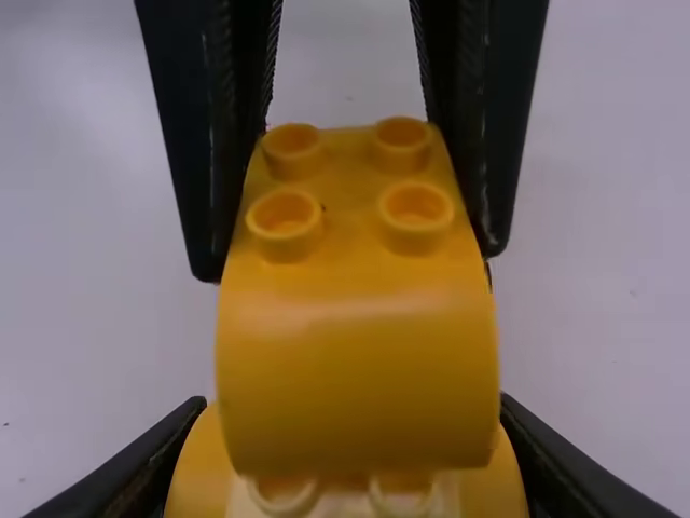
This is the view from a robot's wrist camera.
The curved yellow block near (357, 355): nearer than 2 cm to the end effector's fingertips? No.
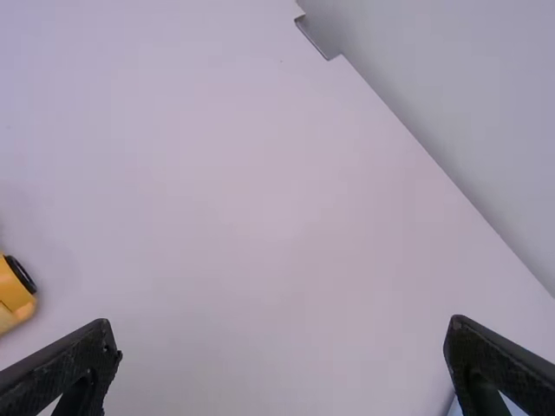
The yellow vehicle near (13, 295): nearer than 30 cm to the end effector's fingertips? Yes.
